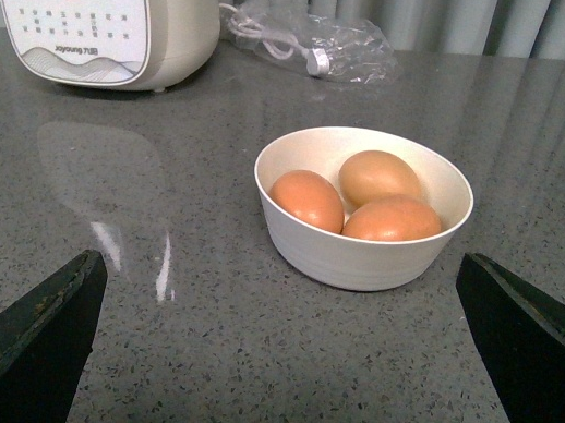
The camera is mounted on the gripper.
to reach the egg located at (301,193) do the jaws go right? yes
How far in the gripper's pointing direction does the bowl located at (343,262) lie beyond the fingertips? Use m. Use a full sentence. In the pointing direction, the distance still to close between the jaws and the bowl located at (343,262) is 0.082 m.
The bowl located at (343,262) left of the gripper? no
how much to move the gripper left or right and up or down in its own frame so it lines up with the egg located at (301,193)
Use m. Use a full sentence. To line the gripper up with the egg located at (301,193) in its own frame, it should move 0.026 m to the right and 0.061 m down.
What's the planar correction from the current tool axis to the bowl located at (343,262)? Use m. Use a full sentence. In the gripper's own frame, pointing the fingers straight at the bowl located at (343,262) calls for a shift of 0.042 m to the right and 0.074 m down.
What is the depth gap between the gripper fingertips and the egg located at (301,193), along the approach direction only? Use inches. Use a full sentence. Counting only the direction the gripper points, the egg located at (301,193) is ahead of the jaw tips by 4.8 in.
